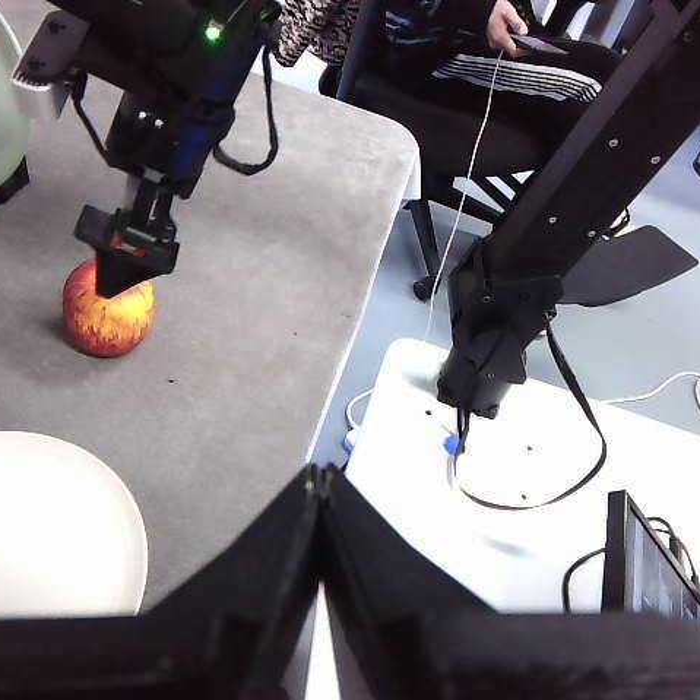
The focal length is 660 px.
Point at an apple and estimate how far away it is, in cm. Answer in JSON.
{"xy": [105, 328], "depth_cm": 51.6}
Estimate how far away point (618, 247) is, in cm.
141.0
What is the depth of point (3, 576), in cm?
43.1
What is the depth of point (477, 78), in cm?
149.5
